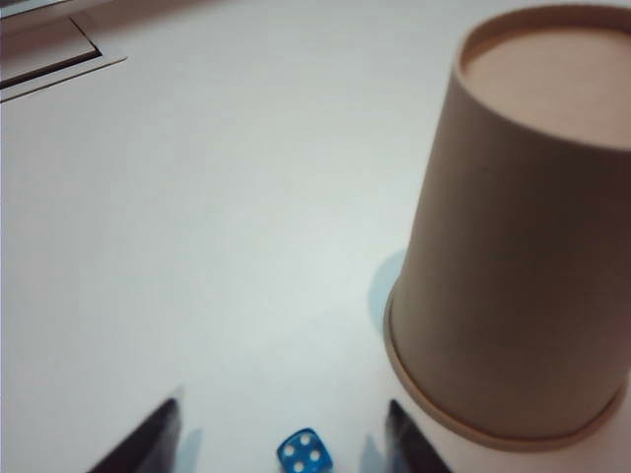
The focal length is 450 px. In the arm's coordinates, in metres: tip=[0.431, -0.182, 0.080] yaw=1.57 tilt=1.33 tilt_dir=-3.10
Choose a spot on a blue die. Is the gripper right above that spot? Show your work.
Blue die: pixel (305, 455)
Where the gripper would land: (302, 464)
Gap right in the image ≈ 0.001 m
Gap up in the image ≈ 0.002 m
Image right, in the arm's axes = (cos(yaw), sin(yaw)) = (cos(1.57), sin(1.57)) = (0.001, 1.000)
Image up, in the arm's axes = (-sin(yaw), cos(yaw)) = (-1.000, 0.001)
Move = gap right × image right + gap up × image up = 0.001 × (0.001, 1.000) + 0.002 × (-1.000, 0.001) = (-0.002, 0.001) m
Target = tip + move = (0.431, -0.182) + (-0.002, 0.001) = (0.429, -0.181) m
Distance to move = √((-0.002)² + 0.001²) = 0.002 m
Lined up (within 0.02 m)? 0.002 < 0.02, so yes
